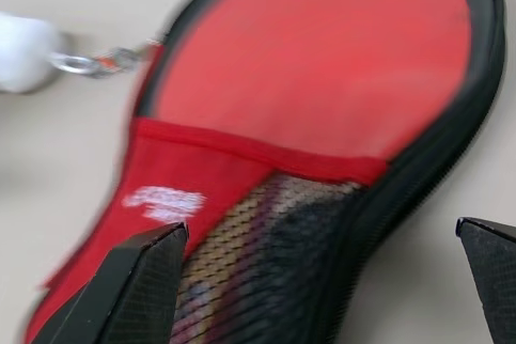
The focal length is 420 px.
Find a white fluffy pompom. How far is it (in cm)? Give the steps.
Location: (1, 51)
Edge pixels: (1, 91), (11, 15)
Size in the image = sqrt((11 - 1)^2 + (91 - 15)^2) = 77 px
Actual size ≈ 4.9 cm
Distance from the camera = focal length * actual size / size in the image = 420 * 4.9 / 77 = 26.7 cm
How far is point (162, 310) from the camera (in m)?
0.085
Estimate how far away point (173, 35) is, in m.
0.242
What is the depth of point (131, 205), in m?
0.173
